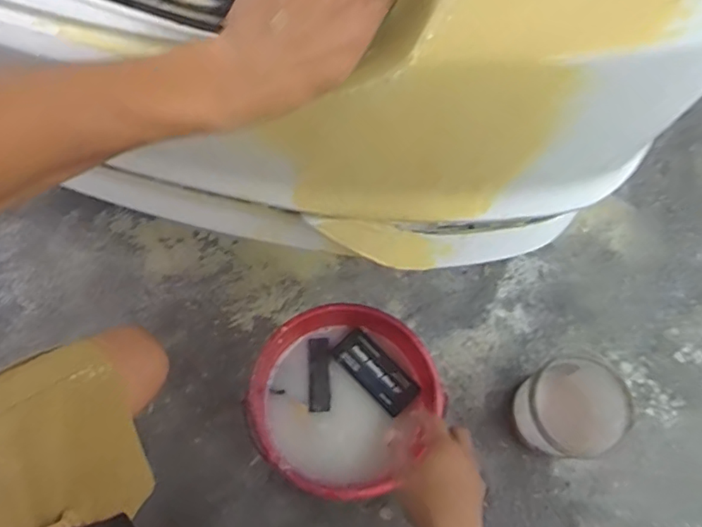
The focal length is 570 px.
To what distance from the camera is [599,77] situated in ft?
1.329

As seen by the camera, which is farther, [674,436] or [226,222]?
[674,436]

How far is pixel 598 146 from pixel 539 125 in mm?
125

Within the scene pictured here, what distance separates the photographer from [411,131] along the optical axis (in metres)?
0.467

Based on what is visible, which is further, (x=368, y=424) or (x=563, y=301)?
(x=563, y=301)

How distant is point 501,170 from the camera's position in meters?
0.521

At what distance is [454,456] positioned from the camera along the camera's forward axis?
524 mm

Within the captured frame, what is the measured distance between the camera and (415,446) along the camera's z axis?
1.771 ft

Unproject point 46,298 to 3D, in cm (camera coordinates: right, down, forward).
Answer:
(-58.5, 6.7, 109.2)

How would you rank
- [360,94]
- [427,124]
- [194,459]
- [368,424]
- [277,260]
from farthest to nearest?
[277,260] → [194,459] → [368,424] → [427,124] → [360,94]

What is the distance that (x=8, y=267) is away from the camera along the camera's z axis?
1.118m

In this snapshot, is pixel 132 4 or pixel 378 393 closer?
pixel 132 4

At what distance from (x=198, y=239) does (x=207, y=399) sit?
319 mm

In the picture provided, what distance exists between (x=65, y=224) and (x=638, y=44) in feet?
3.611

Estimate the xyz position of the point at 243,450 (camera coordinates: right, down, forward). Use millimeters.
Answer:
(-191, 332, 1007)

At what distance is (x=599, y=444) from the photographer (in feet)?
2.929

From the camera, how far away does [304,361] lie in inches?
34.42

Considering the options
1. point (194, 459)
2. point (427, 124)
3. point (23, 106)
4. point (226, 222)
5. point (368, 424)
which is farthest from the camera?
point (194, 459)

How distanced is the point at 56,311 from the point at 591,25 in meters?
1.042

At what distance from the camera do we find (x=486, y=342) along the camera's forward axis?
1.085 metres

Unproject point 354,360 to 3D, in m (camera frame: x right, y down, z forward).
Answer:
(0.006, 0.149, 0.870)

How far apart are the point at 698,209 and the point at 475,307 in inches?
22.84

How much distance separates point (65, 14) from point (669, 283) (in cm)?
117.2
